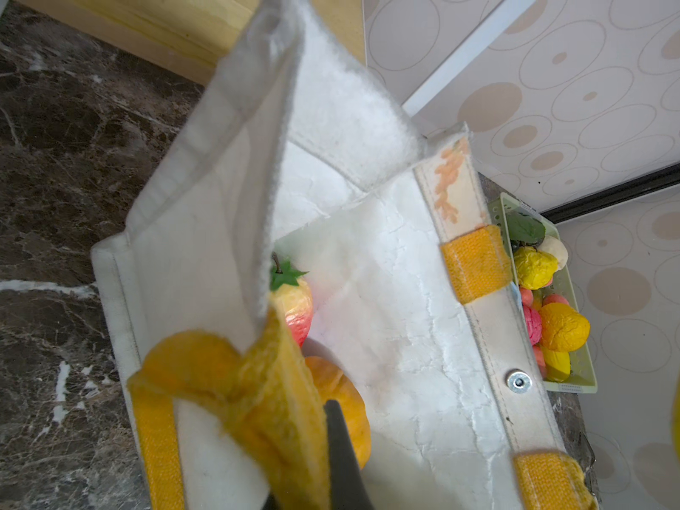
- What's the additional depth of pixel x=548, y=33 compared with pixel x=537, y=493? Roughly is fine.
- Around 25 centimeters
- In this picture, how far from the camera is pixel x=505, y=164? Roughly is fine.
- Around 70 centimeters
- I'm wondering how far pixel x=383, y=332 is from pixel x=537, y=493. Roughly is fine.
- Around 13 centimeters
